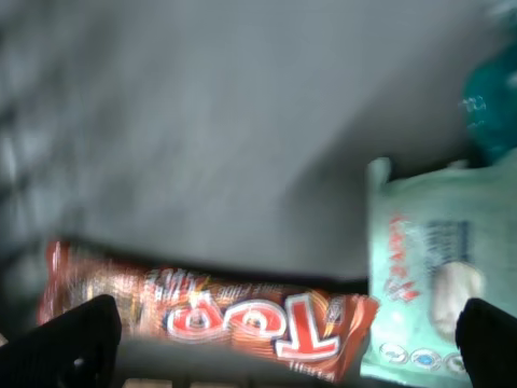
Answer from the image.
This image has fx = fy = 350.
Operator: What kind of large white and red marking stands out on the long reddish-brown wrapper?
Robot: Letters
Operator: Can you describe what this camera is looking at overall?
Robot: A plain grey surface holds a long reddish-brown snack-style wrapper and a pale green printed packet, with part of a shiny teal item in the upper right. Dark gripper tips show at the lower corners, and the image is a bit blurry.
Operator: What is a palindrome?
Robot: A palindrome is a word or phrase that reads the same forwards and backwards, such as "level".
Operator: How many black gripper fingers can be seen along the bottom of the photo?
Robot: Two fingers
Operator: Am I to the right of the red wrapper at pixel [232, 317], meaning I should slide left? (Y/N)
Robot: Y
